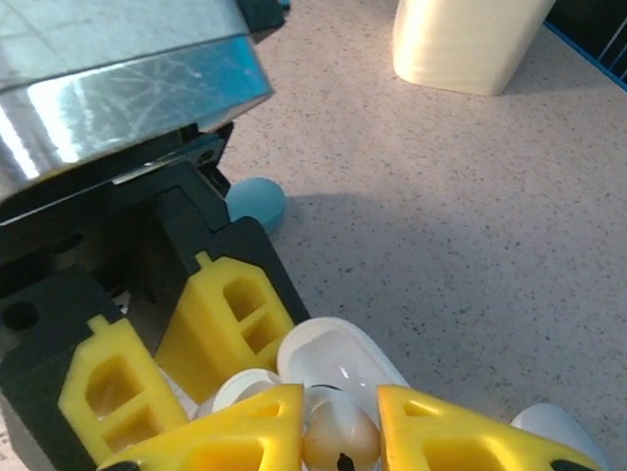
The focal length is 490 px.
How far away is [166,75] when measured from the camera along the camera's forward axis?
0.06 metres

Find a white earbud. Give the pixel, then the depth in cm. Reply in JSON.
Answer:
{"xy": [341, 450], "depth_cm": 8.5}

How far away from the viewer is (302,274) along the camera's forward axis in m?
0.35

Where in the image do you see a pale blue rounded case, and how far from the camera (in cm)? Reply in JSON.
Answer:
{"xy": [255, 201], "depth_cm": 34.5}

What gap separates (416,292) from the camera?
1.142ft

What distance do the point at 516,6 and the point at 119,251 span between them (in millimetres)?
406

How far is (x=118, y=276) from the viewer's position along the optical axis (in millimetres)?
139

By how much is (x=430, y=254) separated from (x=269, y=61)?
0.25m

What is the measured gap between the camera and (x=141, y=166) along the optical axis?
12.0 cm

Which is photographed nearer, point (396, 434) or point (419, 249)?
point (396, 434)

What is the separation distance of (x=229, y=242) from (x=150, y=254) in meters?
0.02

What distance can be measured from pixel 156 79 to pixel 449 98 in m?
0.46

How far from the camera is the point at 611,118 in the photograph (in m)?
0.49

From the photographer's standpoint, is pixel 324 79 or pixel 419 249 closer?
pixel 419 249

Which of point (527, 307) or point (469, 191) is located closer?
point (527, 307)

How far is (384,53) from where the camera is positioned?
0.51m

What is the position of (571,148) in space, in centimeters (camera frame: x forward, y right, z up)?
(45.9, 24.9, 8.4)

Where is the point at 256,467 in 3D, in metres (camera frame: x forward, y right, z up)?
(0.072, -0.008, -0.034)

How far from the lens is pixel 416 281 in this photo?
35.4cm
